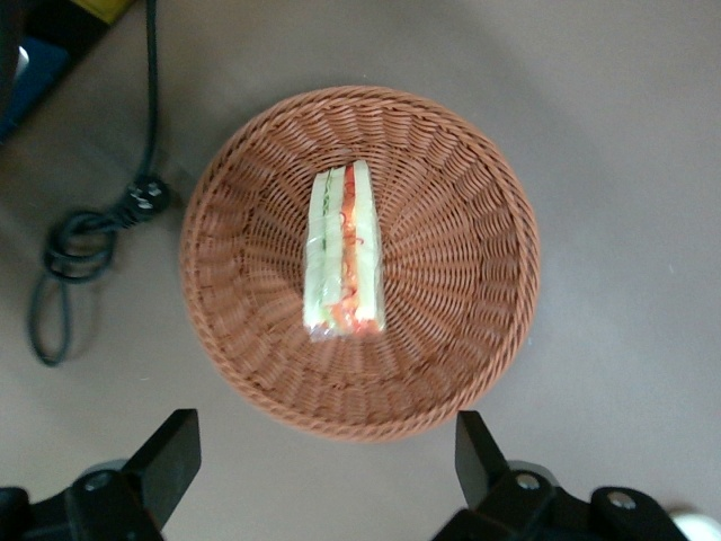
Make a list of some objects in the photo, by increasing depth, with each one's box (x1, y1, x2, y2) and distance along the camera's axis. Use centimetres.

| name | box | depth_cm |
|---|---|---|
| wrapped sandwich | [303, 160, 385, 340] | 29.0 |
| brown wicker basket | [181, 87, 538, 441] | 38.5 |
| black power cord | [28, 0, 171, 366] | 41.8 |

